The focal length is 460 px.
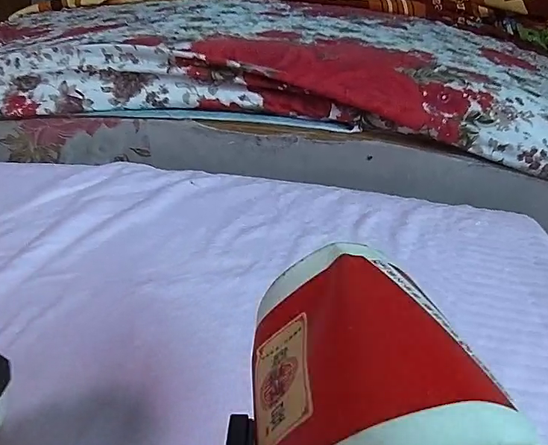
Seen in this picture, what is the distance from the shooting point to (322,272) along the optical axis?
0.398 feet

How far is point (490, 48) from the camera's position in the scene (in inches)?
31.87

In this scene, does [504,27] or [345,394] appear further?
[504,27]

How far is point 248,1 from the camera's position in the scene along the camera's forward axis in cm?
98.0

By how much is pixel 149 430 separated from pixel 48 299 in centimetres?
13.2

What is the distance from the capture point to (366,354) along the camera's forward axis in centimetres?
8.8

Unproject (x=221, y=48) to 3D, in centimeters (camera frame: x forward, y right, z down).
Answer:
(49.3, -5.7, -20.1)

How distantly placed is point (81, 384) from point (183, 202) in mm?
195

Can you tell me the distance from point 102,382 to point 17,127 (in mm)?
418

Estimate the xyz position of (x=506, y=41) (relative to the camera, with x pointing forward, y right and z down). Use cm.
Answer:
(98.5, 57.5, -48.0)

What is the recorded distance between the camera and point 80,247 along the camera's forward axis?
337mm

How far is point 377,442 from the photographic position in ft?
0.22

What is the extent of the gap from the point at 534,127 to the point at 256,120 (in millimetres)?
302

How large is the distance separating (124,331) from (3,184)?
0.27 meters

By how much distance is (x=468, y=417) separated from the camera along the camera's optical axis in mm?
69

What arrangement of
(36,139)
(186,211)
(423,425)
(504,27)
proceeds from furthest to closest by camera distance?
(504,27), (36,139), (186,211), (423,425)

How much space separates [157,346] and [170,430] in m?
0.06

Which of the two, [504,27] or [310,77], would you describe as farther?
[504,27]

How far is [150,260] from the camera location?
1.062ft

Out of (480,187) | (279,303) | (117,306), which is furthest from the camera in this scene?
(480,187)

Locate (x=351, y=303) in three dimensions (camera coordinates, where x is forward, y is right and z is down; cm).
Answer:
(10.6, 1.8, 1.9)

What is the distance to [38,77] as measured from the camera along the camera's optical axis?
49.5 cm

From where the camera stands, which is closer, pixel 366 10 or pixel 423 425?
pixel 423 425
